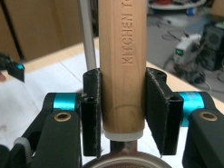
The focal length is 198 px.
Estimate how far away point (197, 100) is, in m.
0.080
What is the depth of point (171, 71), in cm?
163.0
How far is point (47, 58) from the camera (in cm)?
66.1
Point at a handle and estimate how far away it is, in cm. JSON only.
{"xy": [121, 51], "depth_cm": 9.4}
